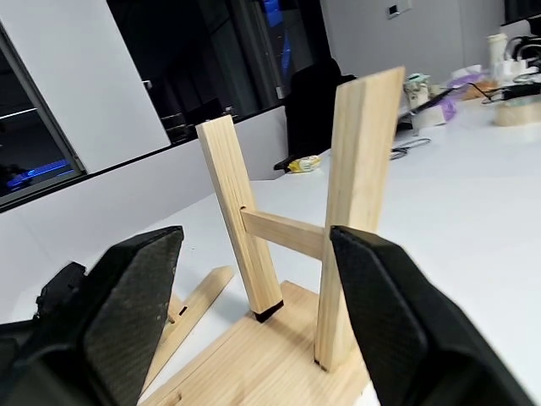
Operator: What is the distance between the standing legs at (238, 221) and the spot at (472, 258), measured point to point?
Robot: roughly 10.6in
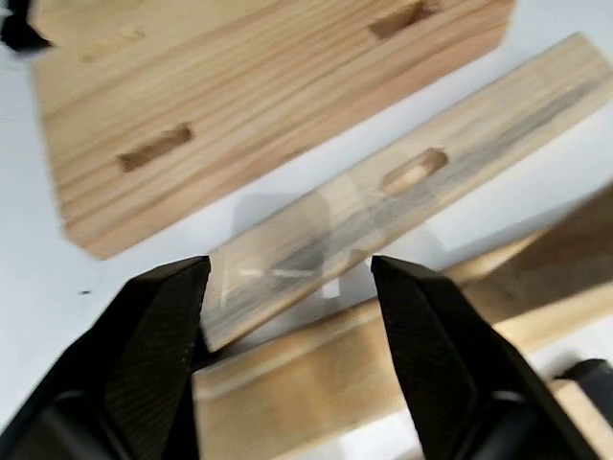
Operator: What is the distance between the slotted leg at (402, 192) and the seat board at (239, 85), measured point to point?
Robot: roughly 3.7in
